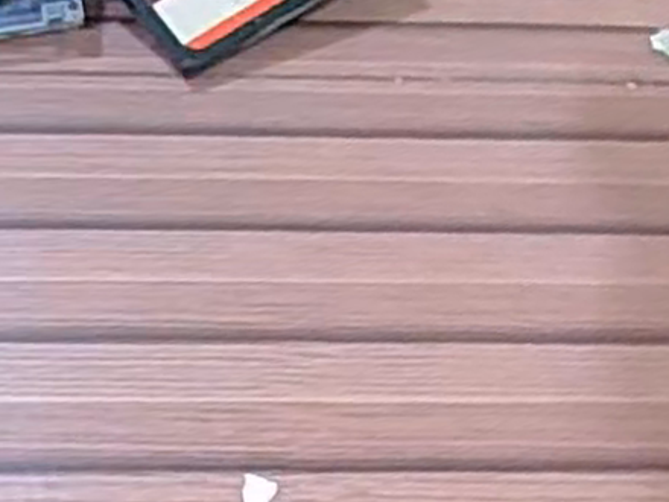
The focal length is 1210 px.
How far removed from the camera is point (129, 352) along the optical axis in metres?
0.350

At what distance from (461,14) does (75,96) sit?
0.149 meters

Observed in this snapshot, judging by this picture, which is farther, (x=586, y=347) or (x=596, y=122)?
(x=596, y=122)

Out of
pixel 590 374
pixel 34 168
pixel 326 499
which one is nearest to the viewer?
pixel 326 499

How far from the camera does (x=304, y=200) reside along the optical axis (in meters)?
0.391

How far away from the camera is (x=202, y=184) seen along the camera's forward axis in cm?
39.3

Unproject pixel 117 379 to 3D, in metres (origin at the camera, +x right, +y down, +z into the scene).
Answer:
(-0.062, 0.037, 0.343)

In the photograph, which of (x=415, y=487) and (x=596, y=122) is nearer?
(x=415, y=487)

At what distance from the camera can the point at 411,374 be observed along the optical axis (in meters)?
0.351

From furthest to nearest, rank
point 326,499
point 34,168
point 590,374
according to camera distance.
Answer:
point 34,168 > point 590,374 > point 326,499

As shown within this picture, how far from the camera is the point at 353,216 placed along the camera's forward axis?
0.388 m

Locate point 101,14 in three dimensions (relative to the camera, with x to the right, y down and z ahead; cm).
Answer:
(-8.6, -8.7, 43.9)

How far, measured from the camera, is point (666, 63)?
0.445 metres

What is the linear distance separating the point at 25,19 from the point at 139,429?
0.572 ft

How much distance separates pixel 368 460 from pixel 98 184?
131 mm

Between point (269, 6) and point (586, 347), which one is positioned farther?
point (269, 6)

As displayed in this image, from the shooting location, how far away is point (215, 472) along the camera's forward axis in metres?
0.325

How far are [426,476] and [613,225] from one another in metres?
0.114

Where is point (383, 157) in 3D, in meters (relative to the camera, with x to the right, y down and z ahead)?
(0.016, -0.031, 0.402)

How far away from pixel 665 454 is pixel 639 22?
188mm

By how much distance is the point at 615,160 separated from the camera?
0.412m

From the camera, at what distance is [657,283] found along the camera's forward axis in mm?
378

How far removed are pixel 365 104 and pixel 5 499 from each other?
0.604 feet
